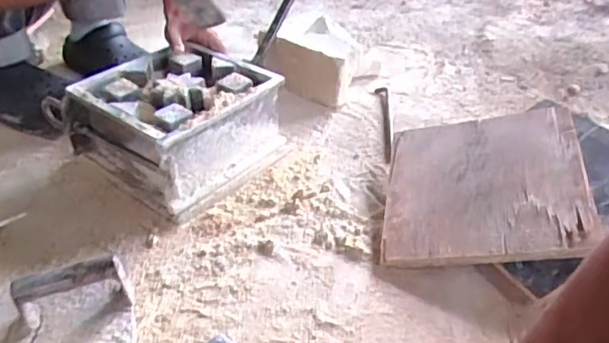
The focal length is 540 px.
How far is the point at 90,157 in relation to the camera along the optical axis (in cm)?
79.2

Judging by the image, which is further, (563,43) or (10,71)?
(563,43)

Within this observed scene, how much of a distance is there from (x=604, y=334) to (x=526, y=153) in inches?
14.32

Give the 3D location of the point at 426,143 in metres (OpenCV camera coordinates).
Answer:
(0.180, -0.042, 0.793)

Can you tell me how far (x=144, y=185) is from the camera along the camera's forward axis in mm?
742

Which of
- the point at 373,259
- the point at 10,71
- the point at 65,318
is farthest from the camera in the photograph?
the point at 10,71

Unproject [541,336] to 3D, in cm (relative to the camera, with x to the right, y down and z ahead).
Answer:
(16.9, 11.7, 38.4)

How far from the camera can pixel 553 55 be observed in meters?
1.165

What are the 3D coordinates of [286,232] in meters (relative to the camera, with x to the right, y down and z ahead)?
(-0.024, 0.080, 0.710)

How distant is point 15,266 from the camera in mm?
673

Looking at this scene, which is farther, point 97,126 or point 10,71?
point 10,71

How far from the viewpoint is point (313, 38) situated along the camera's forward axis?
3.209 ft

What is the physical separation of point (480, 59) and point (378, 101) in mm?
310

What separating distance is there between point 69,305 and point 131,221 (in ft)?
0.486

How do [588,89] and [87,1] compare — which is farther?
[588,89]

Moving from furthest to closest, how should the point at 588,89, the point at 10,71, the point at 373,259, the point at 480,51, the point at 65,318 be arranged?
the point at 480,51 → the point at 588,89 → the point at 10,71 → the point at 373,259 → the point at 65,318

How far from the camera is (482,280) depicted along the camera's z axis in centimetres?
63.5

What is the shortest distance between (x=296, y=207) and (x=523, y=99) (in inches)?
21.29

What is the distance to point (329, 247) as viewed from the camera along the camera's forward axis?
27.14 inches

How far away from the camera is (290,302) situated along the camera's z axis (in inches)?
24.54

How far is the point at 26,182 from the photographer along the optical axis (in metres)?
0.767

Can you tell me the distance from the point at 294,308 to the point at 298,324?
21 millimetres

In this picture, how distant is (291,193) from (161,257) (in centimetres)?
20.3
